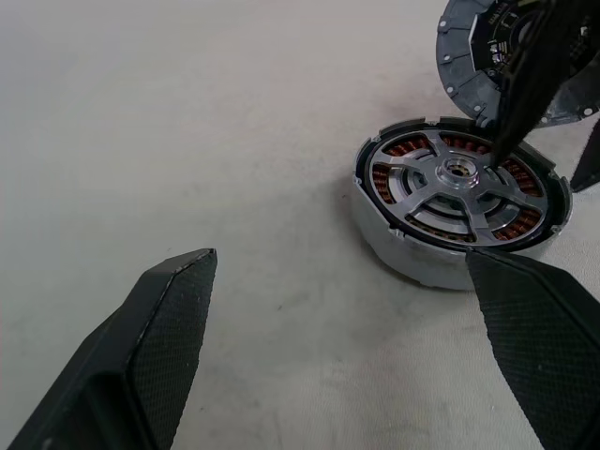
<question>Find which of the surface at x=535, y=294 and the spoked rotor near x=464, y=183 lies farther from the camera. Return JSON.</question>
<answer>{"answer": "spoked rotor near x=464, y=183"}</answer>
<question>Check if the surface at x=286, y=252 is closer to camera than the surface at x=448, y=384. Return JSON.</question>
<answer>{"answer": false}</answer>
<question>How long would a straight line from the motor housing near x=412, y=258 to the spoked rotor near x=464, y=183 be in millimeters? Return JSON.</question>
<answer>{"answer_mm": 39}</answer>
